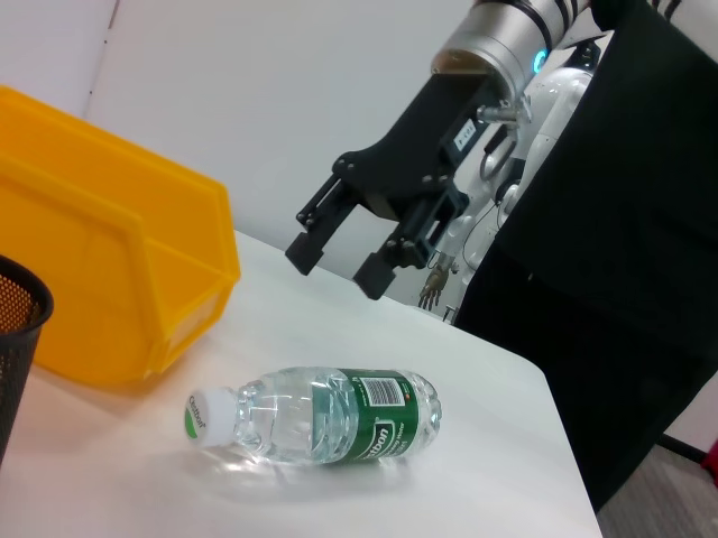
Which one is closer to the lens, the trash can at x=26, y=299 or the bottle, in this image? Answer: trash can
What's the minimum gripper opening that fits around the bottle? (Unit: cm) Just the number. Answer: 5.7
